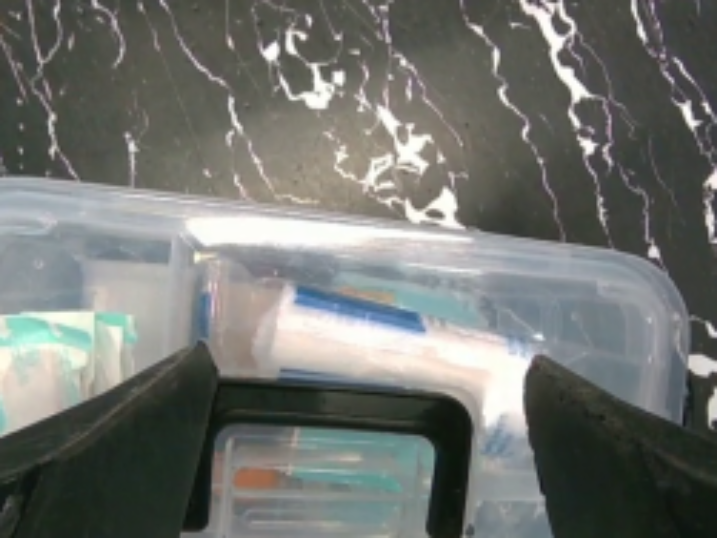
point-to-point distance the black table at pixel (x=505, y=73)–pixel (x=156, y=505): 0.271m.
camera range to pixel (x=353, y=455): 0.159m.
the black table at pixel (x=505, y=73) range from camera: 0.309m.
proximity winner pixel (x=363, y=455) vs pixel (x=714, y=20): Pixel (x=363, y=455).
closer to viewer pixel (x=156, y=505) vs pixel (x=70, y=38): Pixel (x=156, y=505).
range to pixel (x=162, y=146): 0.279m.
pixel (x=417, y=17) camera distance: 0.301m.
